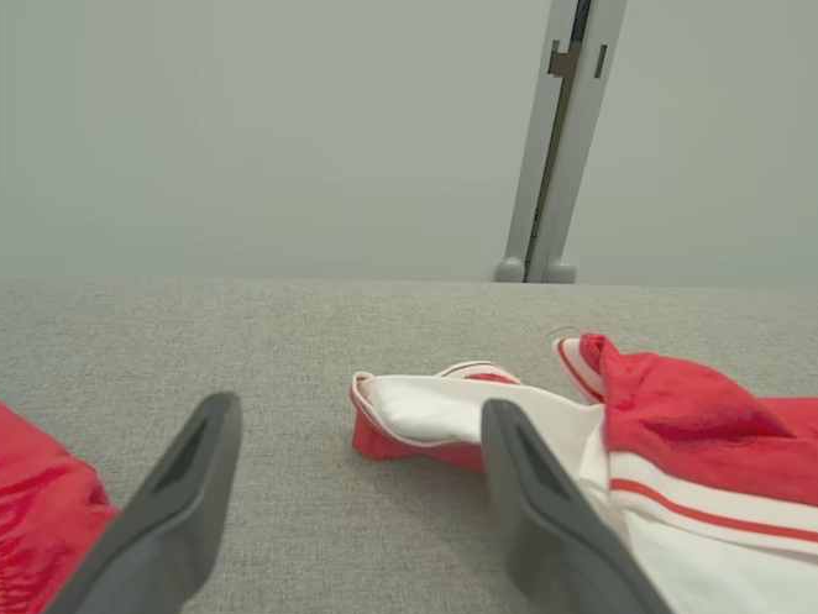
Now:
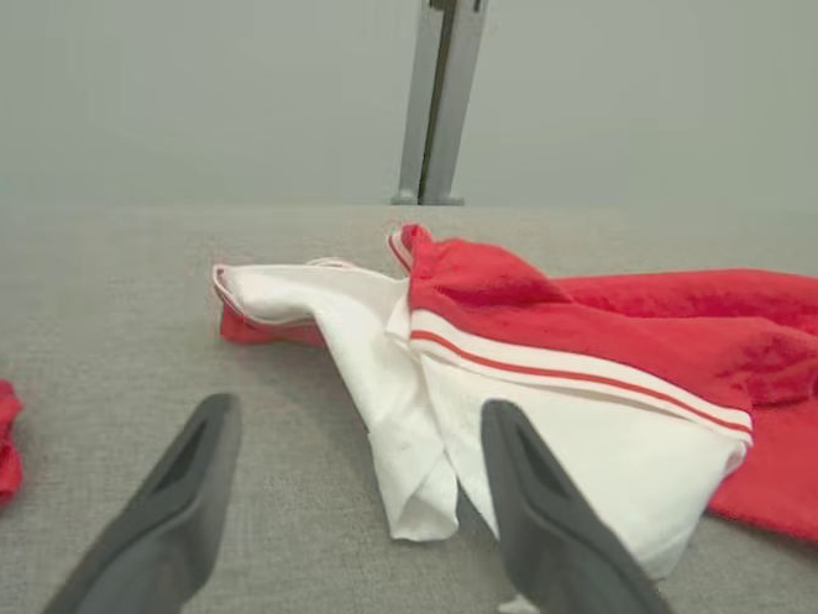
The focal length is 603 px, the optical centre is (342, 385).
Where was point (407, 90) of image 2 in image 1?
[519, 158]
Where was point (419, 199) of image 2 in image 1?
[526, 268]
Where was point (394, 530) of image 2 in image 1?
out of view
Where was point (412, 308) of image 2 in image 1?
[609, 448]
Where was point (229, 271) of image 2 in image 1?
[370, 379]
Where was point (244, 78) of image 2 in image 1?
[352, 147]
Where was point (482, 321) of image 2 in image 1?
[692, 462]
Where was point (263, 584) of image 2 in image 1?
out of view
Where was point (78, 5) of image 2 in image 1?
[194, 78]
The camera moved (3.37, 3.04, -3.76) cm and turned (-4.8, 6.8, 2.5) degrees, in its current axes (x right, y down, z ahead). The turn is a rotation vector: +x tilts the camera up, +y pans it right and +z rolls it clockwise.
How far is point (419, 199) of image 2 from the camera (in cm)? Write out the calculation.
Match in image 1: (526, 268)
Lens distortion: small
Corrected for the turn = (526, 268) rotated by (4.8, -6.8, -2.5) degrees = (447, 212)
Disparity in x = 447 - 419 = 28 px
Pixels from centre = 447 - 342 = 105 px
Depth = (focal length × move right - pixels from centre × move ahead) / disparity = (603 × 3.37 - 105 × (-3.76)) / 28 = (2032.11 - (-394.8)) / 28 = 2426.91 / 28 = 86.7 cm
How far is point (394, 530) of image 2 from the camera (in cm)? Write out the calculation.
Match in image 1: out of view, so can't triangulate
Depth ≈ 21.3 cm
